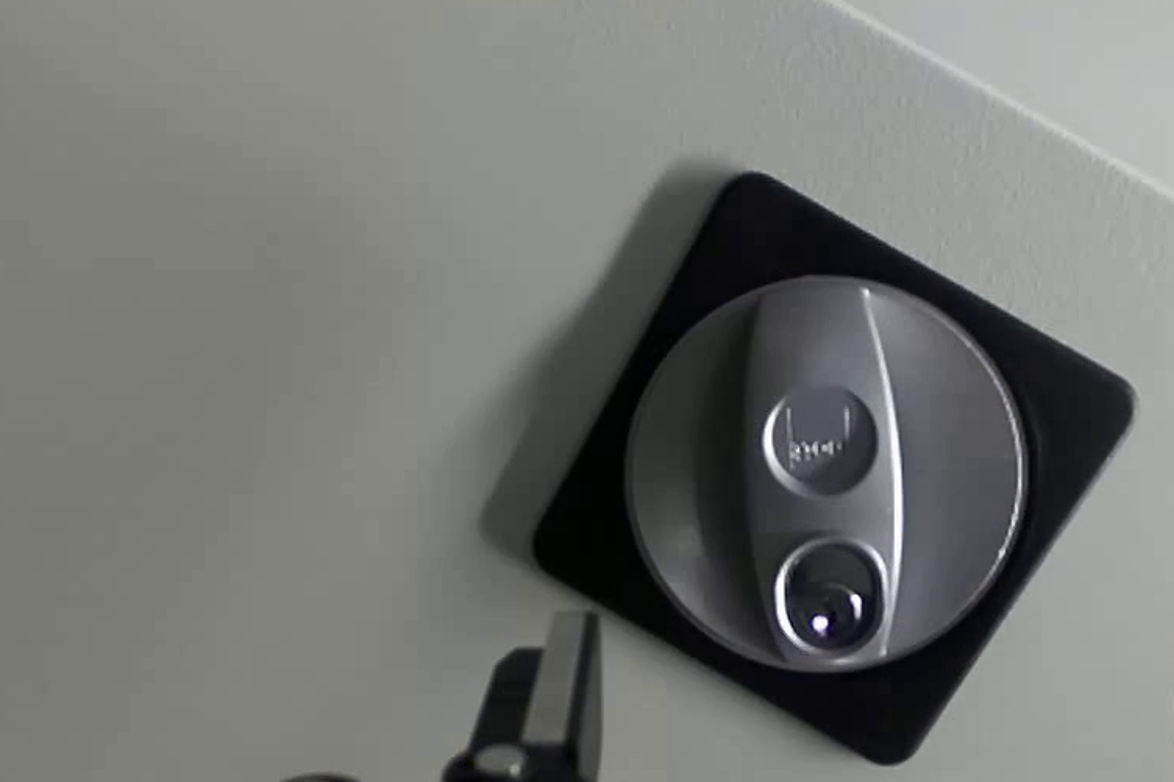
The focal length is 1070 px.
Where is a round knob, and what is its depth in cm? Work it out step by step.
Pixel: (826, 473)
Edge pixels: (626, 474), (1028, 474)
Size in the image = 1028 − 626 = 402 px
Actual size ≈ 8.3 cm
Distance = focal length × actual size / size in the image = 1070 × 8.3 / 402 = 22.1 cm
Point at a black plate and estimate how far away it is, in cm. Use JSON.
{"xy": [770, 223], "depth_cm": 21.8}
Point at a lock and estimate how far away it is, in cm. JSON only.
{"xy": [831, 603], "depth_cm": 21.3}
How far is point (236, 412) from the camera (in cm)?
23.6
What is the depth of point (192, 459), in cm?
23.8
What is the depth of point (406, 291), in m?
0.230
